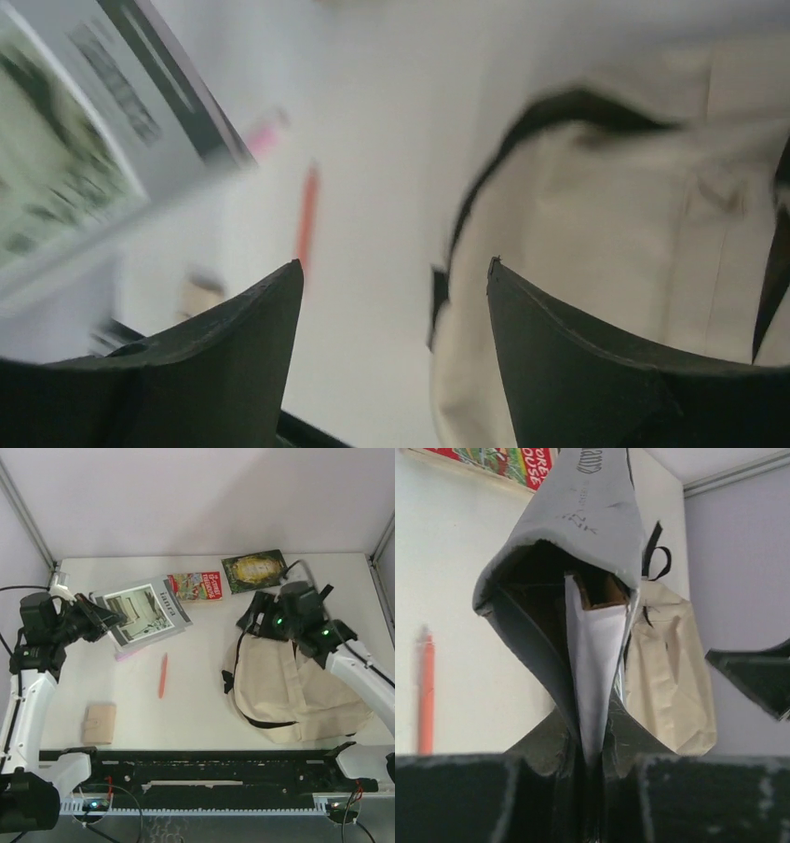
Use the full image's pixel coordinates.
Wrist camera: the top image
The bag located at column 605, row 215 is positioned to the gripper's right.
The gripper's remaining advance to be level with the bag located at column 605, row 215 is 0.089 m.
